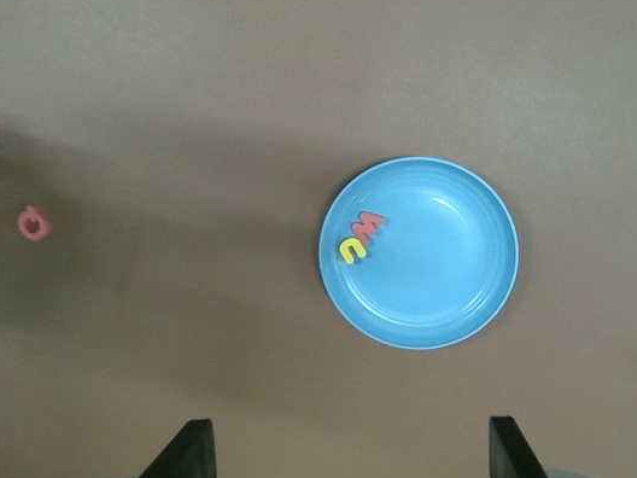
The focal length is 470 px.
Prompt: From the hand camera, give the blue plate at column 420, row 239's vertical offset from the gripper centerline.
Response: Up by 38 millimetres.

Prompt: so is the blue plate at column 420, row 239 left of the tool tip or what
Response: No.

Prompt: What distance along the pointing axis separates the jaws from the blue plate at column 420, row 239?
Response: Approx. 320 millimetres.

